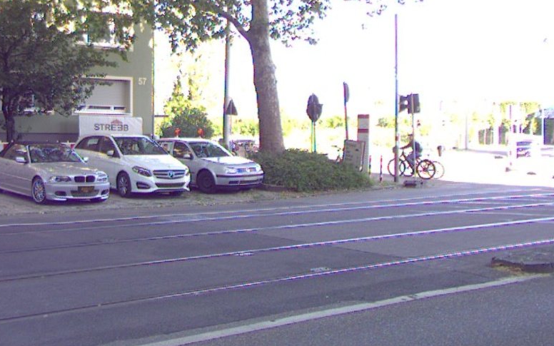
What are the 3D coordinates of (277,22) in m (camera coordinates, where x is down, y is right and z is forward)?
(-5.46, -0.03, 26.92)

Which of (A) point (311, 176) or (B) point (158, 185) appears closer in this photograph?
(B) point (158, 185)

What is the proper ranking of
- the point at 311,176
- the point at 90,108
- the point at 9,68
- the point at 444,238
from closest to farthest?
the point at 444,238, the point at 311,176, the point at 9,68, the point at 90,108

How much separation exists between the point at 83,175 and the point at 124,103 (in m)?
16.8

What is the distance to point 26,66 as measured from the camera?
25829 mm

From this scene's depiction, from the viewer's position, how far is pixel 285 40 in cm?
2692

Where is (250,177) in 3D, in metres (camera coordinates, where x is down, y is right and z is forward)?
(0.12, -0.78, 19.63)

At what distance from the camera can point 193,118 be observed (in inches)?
1257

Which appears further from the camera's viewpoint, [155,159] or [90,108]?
[90,108]

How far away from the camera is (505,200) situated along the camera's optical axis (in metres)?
16.6

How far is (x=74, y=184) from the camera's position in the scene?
49.7 ft

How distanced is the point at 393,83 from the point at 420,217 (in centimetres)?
1345

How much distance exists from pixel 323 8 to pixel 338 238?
18.7 meters

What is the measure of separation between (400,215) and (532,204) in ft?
13.5

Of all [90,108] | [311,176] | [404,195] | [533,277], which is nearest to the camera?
[533,277]

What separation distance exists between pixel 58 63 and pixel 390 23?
11740 mm

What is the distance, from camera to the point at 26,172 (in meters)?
15.6

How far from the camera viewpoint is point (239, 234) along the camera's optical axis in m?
9.91

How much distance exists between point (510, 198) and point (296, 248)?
9.69 m

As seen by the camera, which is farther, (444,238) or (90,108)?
(90,108)

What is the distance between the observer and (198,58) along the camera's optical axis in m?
64.0

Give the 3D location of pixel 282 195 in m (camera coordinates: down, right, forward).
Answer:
(0.53, 0.08, 17.59)

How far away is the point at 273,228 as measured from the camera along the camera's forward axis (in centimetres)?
1066
